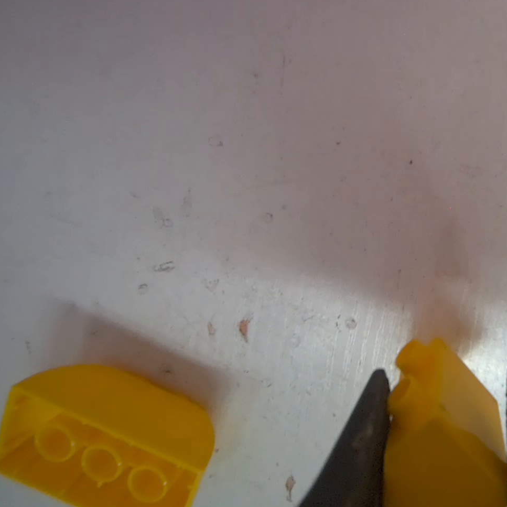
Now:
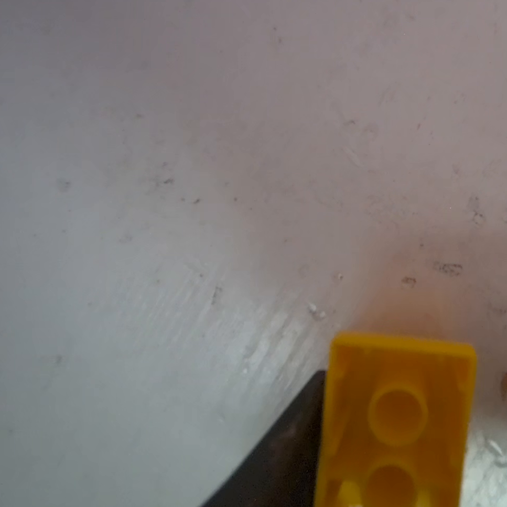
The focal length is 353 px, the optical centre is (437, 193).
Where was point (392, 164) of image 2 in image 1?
[86, 210]
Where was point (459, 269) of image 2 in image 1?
[169, 263]
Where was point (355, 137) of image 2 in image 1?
[51, 203]
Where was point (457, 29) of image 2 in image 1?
[77, 89]
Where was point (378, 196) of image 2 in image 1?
[88, 237]
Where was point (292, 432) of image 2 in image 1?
on the gripper
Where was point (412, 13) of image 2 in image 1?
[40, 94]
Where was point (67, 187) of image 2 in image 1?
out of view
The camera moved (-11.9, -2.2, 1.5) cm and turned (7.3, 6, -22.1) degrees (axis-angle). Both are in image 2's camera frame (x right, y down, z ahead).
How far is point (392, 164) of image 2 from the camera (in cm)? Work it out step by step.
Same point in image 1: (86, 210)
Lens distortion: small
With the camera's turn undone = (86, 210) rotated by (-7.3, -6, 22.1) degrees = (23, 103)
Disparity in x = 23 - 392 = -369 px
Pixels from centre = 23 - 437 = -414 px
Depth = (focal length * move right - pixels from centre * move ahead) / disparity = (353 * (-11.9) - (-414) * 1.5) / (-369) = (-4200.7 - (-621)) / (-369) = -3579.7 / (-369) = 9.7 cm
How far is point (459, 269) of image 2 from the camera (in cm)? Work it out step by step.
Same point in image 1: (169, 263)
Lens distortion: small, but non-square pixels can throw off triangulation
Depth ≈ 9.9 cm
